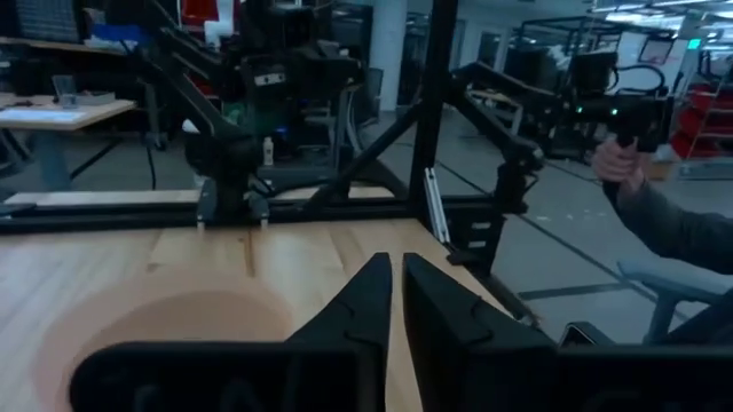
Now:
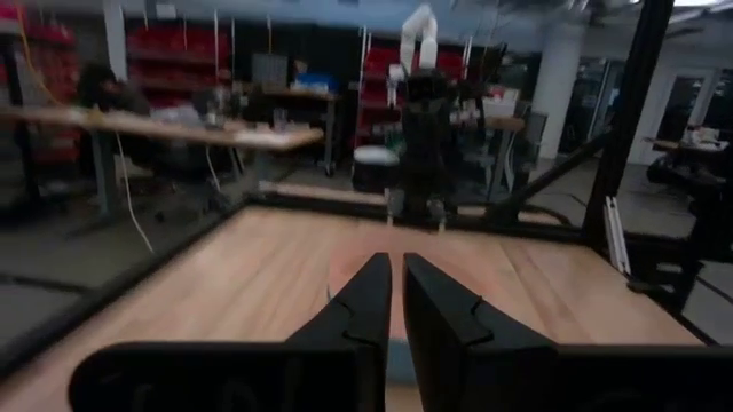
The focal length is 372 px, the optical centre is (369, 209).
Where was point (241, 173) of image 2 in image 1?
[24, 160]
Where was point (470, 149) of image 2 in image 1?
[311, 110]
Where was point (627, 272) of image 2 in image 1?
[447, 242]
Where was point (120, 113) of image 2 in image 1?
out of view
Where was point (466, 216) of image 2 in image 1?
[292, 204]
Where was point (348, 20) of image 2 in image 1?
out of view
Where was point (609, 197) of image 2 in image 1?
[428, 168]
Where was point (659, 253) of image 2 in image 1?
[472, 213]
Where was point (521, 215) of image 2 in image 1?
[352, 192]
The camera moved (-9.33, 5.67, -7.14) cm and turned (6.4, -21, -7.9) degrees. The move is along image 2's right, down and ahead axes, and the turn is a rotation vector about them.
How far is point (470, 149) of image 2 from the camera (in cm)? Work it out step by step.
In image 1: (311, 110)
Lens distortion: small
Corrected for the turn = (311, 110) rotated by (-6.4, 21, 7.9) degrees = (460, 155)
Disparity in x = 460 − 470 = -10 px
Pixels from centre = 460 − 369 = 91 px
Depth = (focal length × move right − pixels from centre × move ahead) ÷ disparity = (372 × (-9.33) − 91 × (-7.14)) ÷ (-10) = (-3470.76 − (-649.74)) ÷ (-10) = -2821.02 ÷ (-10) = 282.1 cm
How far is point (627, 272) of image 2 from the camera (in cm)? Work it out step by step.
In image 1: (447, 242)
Lens distortion: small
Corrected for the turn = (447, 242) rotated by (-6.4, 21, 7.9) degrees = (602, 317)
Disparity in y = 317 − 272 = 45 px
Pixels from centre = 317 − 209 = 108 px
Depth = (focal length × move down − pixels from centre × move ahead) ÷ disparity = (372 × 5.67 − 108 × (-7.14)) ÷ 45 = (2109.24 − (-771.12)) ÷ 45 = 2880.36 ÷ 45 = 64.0 cm
